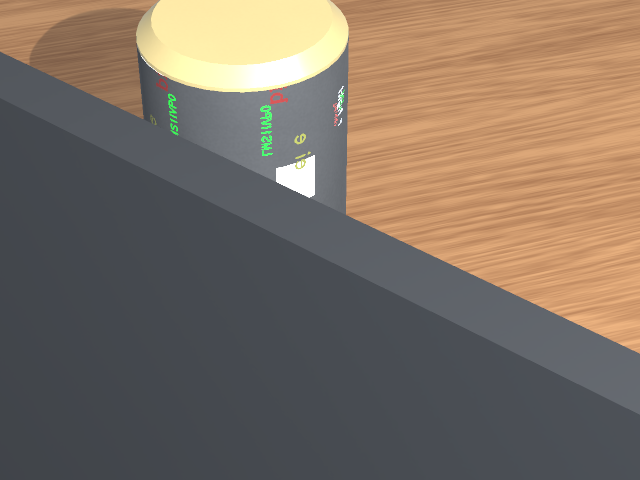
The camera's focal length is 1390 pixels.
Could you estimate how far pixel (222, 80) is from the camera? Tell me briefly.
327 mm from the camera.
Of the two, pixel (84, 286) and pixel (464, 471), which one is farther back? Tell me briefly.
Pixel (84, 286).
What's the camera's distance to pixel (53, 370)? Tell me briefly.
Approximately 291 mm.
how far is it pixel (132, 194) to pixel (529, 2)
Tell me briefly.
It's about 409 mm.
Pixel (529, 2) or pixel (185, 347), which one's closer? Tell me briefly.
Pixel (185, 347) is closest.
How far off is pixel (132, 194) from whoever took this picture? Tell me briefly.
That's 239 mm.
